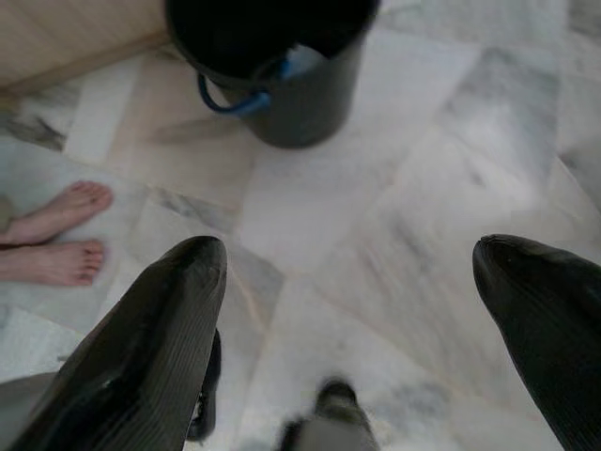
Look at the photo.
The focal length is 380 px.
Query: For this image, is the spot at <15, 330> less than 200 centimetres away from the camera? Write 1 for yes and 0 for no.
Result: 1
Query: Which one is less deep in the scene, the blue handle at <252, 104> or the spot at <531, 247>?
Result: The spot at <531, 247>.
Query: How far away does the spot at <372, 239> sit from the point where this was shot? No need to be exact.
Result: 71 centimetres.
Query: From the camera, how far is the spot at <577, 178>? No need to be exact.
Result: 71 centimetres.
Query: From where this photo was taken, how far away is the spot at <106, 116>? No need to be exact.
Result: 86 centimetres.
Query: Guess how far the spot at <513, 272> is from the lens. No need to be exact.
Result: 8 centimetres.
